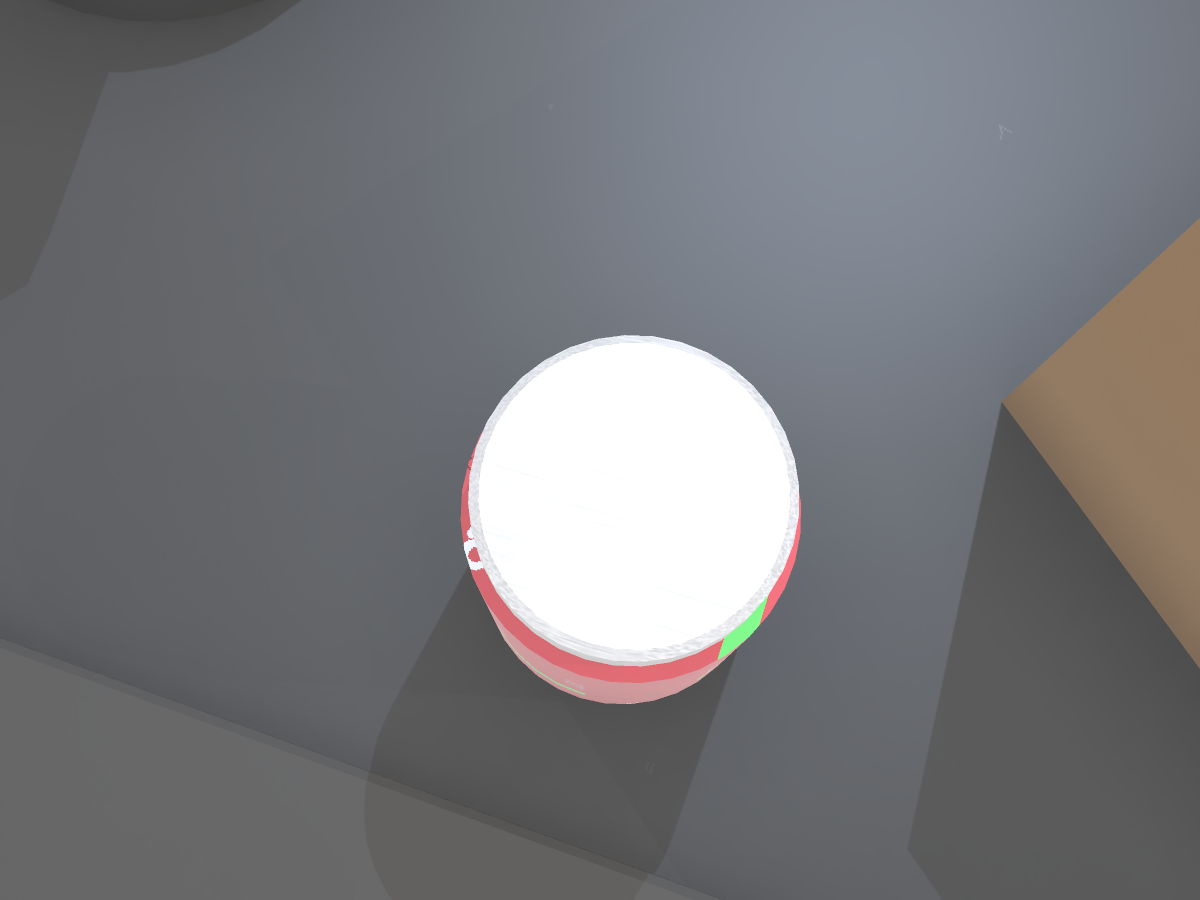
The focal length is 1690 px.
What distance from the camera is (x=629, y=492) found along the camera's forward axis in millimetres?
304

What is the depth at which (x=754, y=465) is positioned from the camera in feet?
1.002

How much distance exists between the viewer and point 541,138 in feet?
1.401

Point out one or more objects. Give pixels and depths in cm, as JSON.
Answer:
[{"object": "jar", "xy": [630, 516], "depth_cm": 30.3}]

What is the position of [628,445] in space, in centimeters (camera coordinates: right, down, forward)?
(0.5, -0.1, 30.6)

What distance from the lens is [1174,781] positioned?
39.7 centimetres

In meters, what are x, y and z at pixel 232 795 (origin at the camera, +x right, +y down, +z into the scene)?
(-0.083, 0.078, 0.382)

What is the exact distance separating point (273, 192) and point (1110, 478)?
0.213m

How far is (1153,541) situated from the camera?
0.382 meters

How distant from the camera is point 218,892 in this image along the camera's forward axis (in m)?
0.378

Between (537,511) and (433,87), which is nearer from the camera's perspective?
(537,511)

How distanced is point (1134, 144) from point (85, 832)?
0.994 ft

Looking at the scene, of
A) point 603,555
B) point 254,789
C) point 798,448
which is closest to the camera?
point 603,555

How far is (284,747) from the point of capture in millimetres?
385

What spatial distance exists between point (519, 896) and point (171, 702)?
0.298ft

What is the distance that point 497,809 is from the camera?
39.4 cm

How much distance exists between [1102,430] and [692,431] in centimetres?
11.3

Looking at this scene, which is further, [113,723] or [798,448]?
[798,448]
